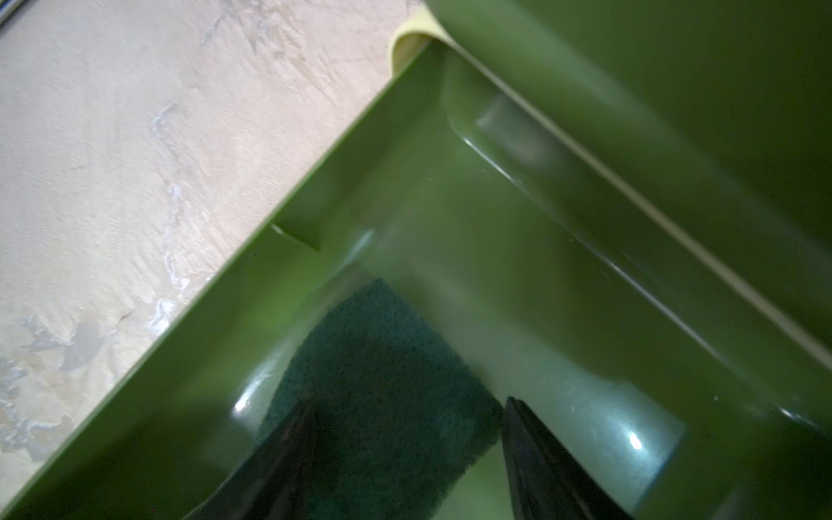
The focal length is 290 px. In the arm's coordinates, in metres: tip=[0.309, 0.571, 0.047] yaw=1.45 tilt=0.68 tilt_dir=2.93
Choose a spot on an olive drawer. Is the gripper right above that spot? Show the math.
Olive drawer: at (293, 293)
Spot straight below the gripper: (411, 418)
Error right in the picture: about -0.047 m
Error up in the picture: about 0.041 m
Picture right, in the arm's axes = (cos(yaw), sin(yaw)) = (cos(1.45), sin(1.45)) = (0.121, 0.993)
Picture up, in the arm's axes = (-sin(yaw), cos(yaw)) = (-0.993, 0.121)
Move = error right * picture right + error up * picture up = -0.047 * (0.121, 0.993) + 0.041 * (-0.993, 0.121) = (-0.046, -0.042) m
New position = tip + move = (0.309, 0.571) + (-0.046, -0.042) = (0.263, 0.529) m
Length of the move = sqrt((-0.046)^2 + (-0.042)^2) = 0.062 m
Lined up (within 0.02 m)? 0.062 >= 0.02, so no
